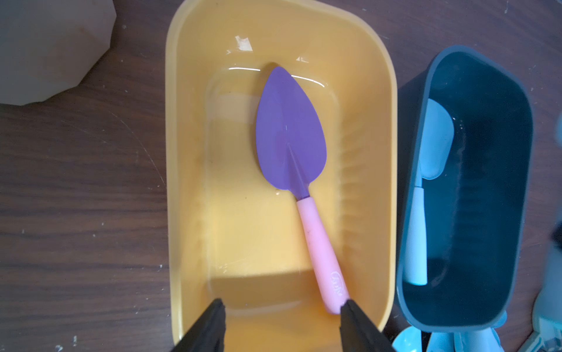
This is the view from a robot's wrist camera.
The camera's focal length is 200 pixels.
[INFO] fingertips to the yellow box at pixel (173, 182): Left 6.2 centimeters, up 3.7 centimeters, forward 4.1 centimeters
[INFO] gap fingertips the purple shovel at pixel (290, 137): 13.1 centimeters
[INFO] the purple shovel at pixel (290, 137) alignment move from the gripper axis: Right 1.0 centimeters, up 4.0 centimeters
